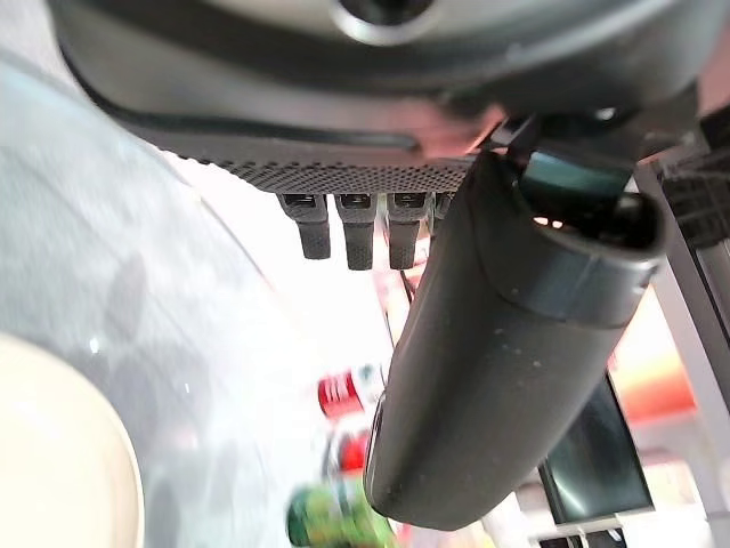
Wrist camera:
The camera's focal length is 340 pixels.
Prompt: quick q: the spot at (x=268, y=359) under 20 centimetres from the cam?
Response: no

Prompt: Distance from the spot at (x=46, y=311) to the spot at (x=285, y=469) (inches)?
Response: 11.1 inches

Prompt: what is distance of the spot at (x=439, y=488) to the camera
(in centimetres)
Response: 8.1 centimetres

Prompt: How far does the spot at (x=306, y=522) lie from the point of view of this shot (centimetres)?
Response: 33.0 centimetres

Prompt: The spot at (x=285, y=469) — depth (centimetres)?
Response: 39.4 centimetres

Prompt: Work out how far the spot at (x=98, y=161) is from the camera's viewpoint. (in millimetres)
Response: 282 millimetres

